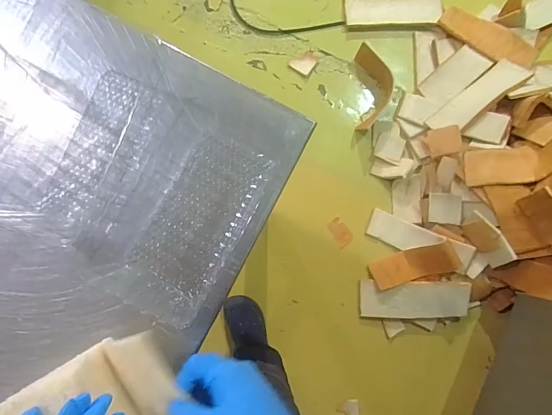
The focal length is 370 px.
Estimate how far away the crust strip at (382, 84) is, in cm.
125.7
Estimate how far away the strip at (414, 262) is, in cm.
120.7
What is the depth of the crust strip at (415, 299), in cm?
122.0
